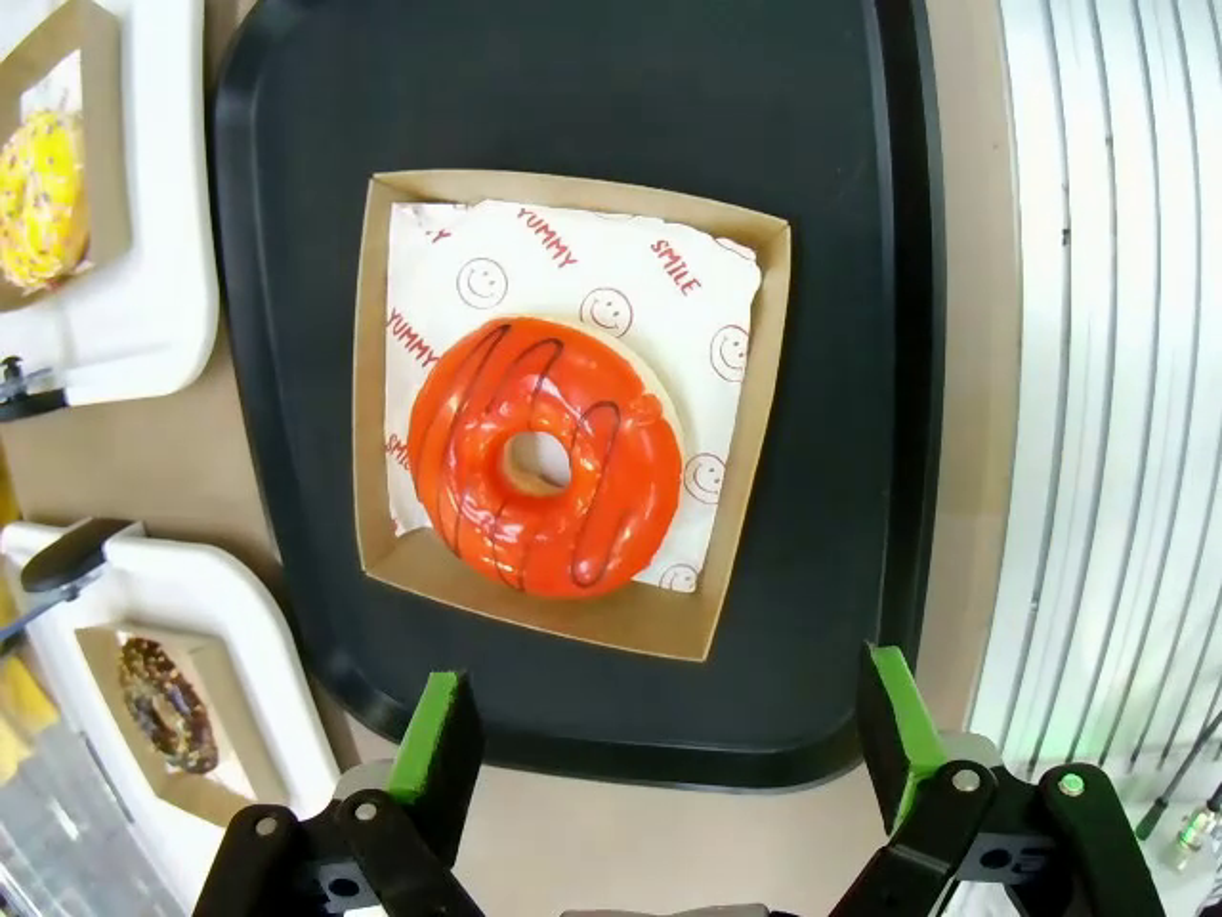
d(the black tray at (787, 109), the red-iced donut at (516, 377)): 12 centimeters
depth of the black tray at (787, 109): 20 centimeters
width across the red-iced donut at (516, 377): 9 centimeters
